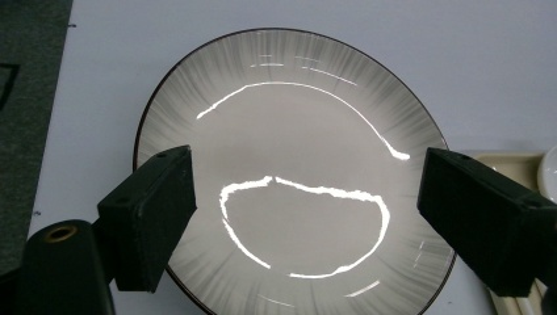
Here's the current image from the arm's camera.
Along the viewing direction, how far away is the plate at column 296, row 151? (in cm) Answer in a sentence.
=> The distance from the camera to the plate at column 296, row 151 is 18.9 centimeters.
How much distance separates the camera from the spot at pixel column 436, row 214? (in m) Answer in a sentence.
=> Measured from the camera, the spot at pixel column 436, row 214 is 0.094 meters away.
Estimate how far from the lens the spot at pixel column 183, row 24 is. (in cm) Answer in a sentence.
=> Relative to the camera, the spot at pixel column 183, row 24 sits at a depth of 21.0 centimeters.
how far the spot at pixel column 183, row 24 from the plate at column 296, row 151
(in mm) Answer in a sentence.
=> The plate at column 296, row 151 lies at a distance from the spot at pixel column 183, row 24 of about 127 millimeters.
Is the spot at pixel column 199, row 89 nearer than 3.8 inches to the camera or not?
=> No.
